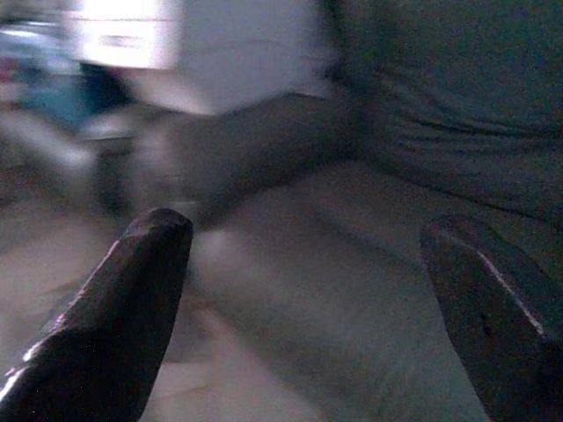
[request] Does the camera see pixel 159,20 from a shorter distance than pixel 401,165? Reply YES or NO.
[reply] YES
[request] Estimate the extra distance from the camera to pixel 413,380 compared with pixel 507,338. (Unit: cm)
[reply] 42.1 centimeters
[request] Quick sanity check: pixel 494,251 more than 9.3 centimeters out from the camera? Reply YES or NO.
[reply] NO
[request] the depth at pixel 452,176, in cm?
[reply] 82.5 centimeters
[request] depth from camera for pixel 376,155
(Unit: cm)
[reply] 93.5 centimeters
